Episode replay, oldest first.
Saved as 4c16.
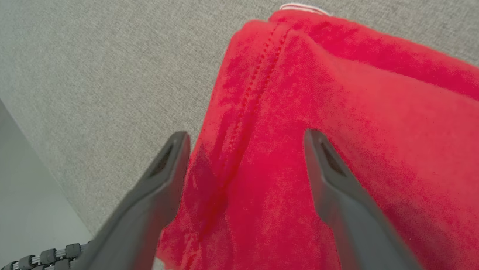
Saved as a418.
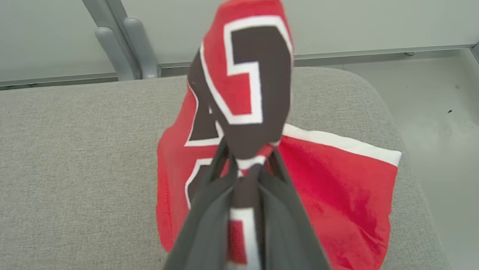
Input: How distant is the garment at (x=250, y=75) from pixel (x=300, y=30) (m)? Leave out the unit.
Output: 0.638
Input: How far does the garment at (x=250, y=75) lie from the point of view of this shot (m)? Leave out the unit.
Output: 0.084
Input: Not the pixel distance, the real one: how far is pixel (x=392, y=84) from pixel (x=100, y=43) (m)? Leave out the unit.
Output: 0.739
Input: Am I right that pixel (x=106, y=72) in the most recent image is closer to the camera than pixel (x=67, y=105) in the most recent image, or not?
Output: nope
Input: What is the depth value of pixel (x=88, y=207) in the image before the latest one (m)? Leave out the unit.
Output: 0.217
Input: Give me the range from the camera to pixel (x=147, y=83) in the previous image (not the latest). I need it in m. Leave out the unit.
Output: 0.196
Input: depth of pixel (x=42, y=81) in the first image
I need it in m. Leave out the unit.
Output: 0.257
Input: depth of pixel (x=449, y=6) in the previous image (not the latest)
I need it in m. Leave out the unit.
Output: 0.132
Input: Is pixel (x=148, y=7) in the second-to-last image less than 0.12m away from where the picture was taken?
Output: nope
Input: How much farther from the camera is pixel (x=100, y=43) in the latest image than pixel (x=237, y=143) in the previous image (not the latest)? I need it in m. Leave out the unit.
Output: 0.500
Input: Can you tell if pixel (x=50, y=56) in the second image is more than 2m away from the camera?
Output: nope
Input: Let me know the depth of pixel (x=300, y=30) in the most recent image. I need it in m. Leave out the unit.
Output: 0.663
